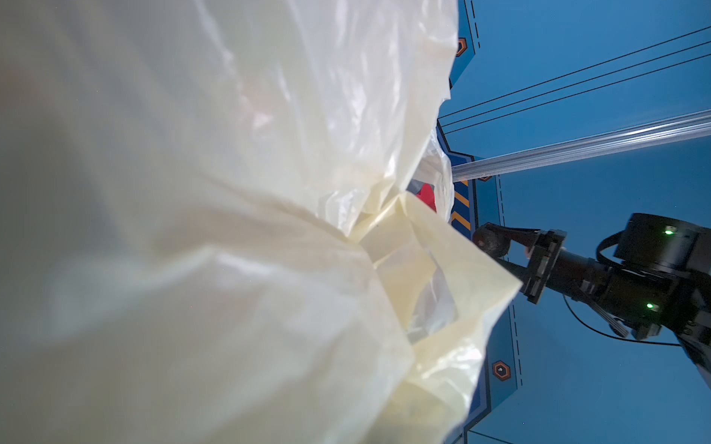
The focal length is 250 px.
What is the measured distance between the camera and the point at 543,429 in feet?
2.09

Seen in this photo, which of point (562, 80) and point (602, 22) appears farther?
point (562, 80)

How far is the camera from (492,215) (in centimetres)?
87.9

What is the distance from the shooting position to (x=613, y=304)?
33.4 cm

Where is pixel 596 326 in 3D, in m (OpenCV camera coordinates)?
(0.599, 0.242, 0.654)

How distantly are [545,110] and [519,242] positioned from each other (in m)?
0.53

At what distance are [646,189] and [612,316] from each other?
57.0 centimetres

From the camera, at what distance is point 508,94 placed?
0.69 metres

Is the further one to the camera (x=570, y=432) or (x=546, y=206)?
(x=546, y=206)

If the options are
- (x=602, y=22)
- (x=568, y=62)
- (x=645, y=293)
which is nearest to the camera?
(x=645, y=293)

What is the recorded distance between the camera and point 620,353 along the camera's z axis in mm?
619

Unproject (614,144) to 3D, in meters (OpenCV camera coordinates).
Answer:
(0.739, -0.206, 0.748)

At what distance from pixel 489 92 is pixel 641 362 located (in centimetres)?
68.9

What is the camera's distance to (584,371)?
63.8cm

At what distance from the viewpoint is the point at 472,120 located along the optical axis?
30.64 inches

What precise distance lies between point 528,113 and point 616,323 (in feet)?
1.92

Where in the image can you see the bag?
(229,271)

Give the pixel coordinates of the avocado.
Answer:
(490, 240)

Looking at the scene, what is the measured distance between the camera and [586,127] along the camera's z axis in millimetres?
754
